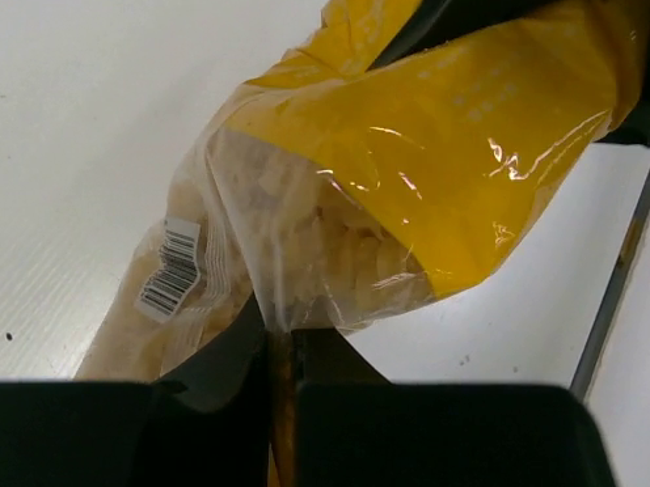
<question>the depth at the spot at (507,173)?</question>
<answer>10.4 cm</answer>
<question>Find the bag and give the pixel.</question>
<answer>(471,161)</answer>
<question>Distance from the spot at (402,252) to the spot at (20,63)?</question>
<answer>28.7 cm</answer>
